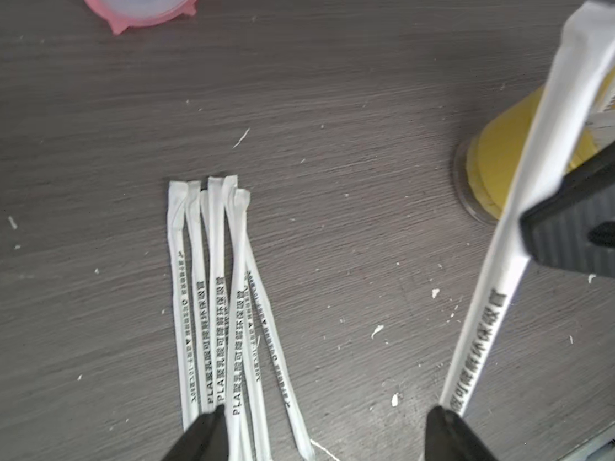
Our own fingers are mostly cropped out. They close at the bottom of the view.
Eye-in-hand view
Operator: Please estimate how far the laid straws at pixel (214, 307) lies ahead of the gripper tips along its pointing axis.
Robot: 17.8 centimeters.
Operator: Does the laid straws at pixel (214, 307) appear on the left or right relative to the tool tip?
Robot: It's left for the laid straws at pixel (214, 307).
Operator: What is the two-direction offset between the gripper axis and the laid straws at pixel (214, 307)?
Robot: Go 8.6 centimeters left and 10.5 centimeters down.
